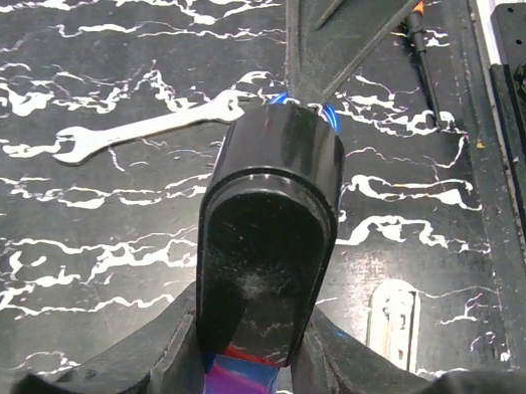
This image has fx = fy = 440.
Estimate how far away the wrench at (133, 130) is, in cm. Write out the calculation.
True span ≈ 15.8 cm
Opposite edges: (73, 145), (240, 106)
Apparent span = √((240 - 73)² + (145 - 106)²) = 171 px
Depth = focal length × true span / apparent span = 440 × 15.8 / 171 = 40.7 cm
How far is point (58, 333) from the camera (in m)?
0.345
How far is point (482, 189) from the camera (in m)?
0.379
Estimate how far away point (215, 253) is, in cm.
9.3
